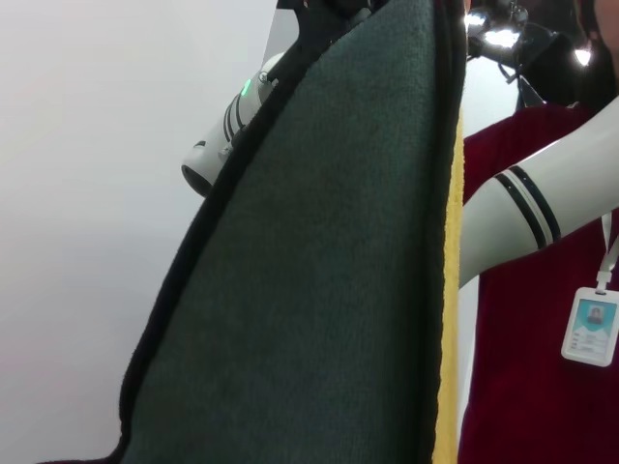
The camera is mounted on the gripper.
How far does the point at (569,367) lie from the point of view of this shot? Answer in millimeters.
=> It's 849 millimeters away.
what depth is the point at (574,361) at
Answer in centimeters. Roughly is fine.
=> Roughly 84 centimeters.
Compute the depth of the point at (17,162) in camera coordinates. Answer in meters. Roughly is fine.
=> About 0.69 meters.
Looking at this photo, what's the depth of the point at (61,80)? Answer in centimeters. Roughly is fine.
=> Roughly 71 centimeters.
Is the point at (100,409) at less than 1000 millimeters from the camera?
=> Yes
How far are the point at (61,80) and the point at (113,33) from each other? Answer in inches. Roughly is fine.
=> Roughly 3 inches in a straight line.
